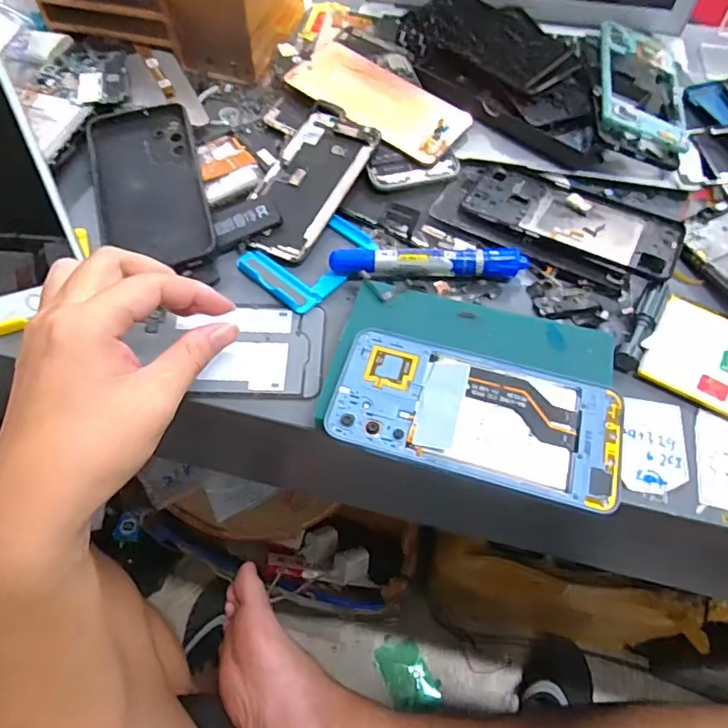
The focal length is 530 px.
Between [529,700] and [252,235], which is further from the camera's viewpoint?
[529,700]

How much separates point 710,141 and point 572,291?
0.683 feet

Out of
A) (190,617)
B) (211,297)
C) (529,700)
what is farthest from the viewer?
(190,617)

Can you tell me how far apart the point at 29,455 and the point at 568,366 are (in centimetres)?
29.0

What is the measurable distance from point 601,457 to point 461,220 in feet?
0.672

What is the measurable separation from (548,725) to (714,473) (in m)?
0.309

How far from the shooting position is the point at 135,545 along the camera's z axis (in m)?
0.983

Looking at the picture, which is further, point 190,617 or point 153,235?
point 190,617

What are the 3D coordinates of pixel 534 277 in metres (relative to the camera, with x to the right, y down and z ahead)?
(0.122, -0.062, 0.382)

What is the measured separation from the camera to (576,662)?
0.877m

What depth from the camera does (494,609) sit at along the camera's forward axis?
0.905m

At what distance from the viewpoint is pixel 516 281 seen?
38.1 cm

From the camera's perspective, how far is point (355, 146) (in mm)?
426

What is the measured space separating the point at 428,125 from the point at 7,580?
416mm

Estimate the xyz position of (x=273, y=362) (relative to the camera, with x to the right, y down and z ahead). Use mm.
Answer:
(-59, -1, 345)

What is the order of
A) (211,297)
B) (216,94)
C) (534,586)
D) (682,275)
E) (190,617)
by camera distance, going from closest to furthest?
(211,297) → (682,275) → (216,94) → (534,586) → (190,617)

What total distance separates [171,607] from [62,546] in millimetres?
765

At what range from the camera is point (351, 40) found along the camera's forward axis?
0.495 m

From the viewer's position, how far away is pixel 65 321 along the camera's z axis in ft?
0.822

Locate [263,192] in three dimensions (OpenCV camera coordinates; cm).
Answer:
(-7.8, -13.4, 41.6)

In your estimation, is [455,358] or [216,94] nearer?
[455,358]

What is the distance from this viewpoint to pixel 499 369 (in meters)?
0.309

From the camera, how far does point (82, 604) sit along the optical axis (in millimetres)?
279
